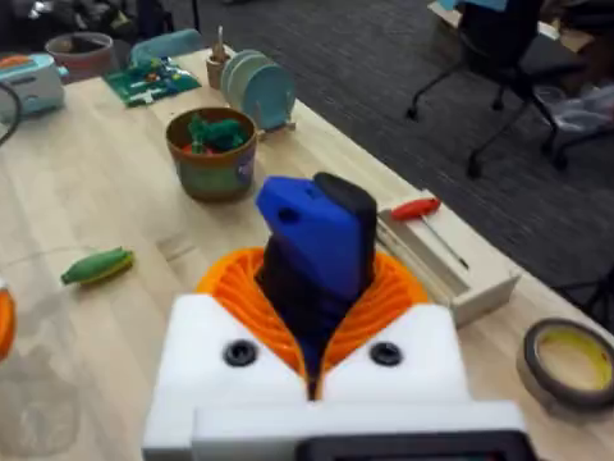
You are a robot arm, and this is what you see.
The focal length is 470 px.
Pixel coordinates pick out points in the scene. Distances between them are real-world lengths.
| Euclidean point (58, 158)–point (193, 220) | 303 millimetres |
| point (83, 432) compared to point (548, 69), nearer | point (83, 432) |
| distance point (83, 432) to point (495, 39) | 2010 millimetres |
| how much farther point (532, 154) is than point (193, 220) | 1648 millimetres |
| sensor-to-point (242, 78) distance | 837 millimetres |
